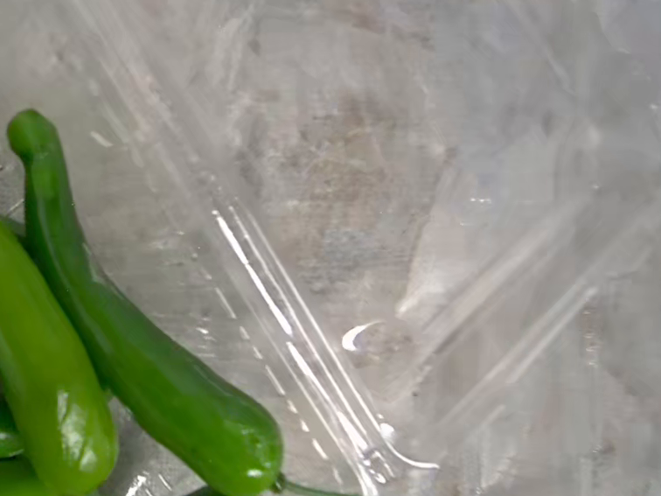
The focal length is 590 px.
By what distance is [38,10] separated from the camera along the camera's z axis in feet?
0.49

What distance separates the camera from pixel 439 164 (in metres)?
0.27

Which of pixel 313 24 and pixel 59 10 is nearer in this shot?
pixel 59 10

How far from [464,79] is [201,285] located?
151 millimetres

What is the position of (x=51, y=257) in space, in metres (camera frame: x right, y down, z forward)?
(-0.065, 0.002, 0.128)

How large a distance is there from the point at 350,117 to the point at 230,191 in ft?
0.20

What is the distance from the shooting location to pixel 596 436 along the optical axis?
34.5 cm

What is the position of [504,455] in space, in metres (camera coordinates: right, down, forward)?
(0.066, 0.082, 0.294)

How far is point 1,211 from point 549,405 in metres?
0.26

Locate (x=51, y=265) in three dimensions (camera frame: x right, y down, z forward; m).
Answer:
(-0.065, 0.004, 0.128)

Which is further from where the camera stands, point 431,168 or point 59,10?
point 431,168

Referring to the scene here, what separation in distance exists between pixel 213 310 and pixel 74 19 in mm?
96

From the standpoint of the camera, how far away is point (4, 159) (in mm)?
143

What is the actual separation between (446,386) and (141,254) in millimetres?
144

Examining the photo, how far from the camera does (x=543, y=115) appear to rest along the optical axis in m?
0.32

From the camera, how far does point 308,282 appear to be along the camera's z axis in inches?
8.61

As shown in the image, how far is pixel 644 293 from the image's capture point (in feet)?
1.24

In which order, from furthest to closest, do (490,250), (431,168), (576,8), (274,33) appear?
(576,8) > (490,250) > (431,168) > (274,33)

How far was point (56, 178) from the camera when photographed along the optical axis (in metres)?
0.13

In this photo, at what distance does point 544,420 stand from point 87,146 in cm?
24.1

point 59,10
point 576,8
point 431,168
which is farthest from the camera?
point 576,8

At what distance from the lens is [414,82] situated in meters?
0.26

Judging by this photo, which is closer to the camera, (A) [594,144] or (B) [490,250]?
(B) [490,250]
